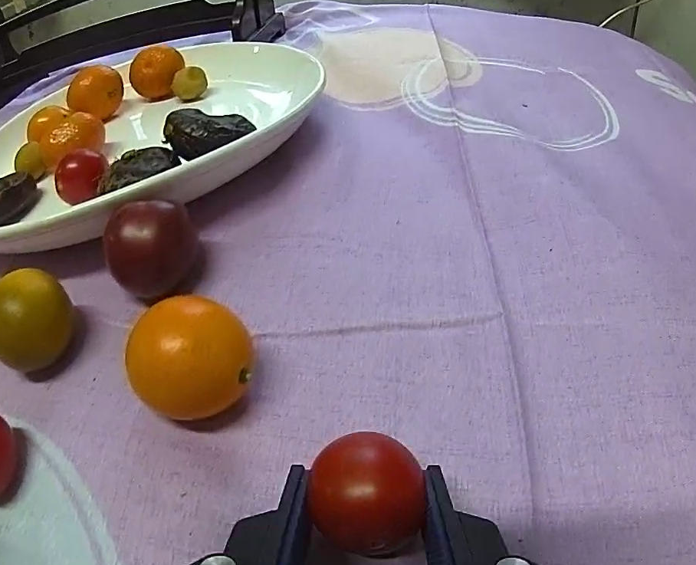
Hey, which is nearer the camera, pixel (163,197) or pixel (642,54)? pixel (163,197)
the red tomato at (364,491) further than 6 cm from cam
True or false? True
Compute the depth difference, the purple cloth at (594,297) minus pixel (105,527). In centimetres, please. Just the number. 5.3
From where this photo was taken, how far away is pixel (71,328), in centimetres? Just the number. 15.4
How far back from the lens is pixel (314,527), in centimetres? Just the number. 11.3
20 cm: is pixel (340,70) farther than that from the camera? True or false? True
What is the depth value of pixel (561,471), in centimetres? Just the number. 11.8
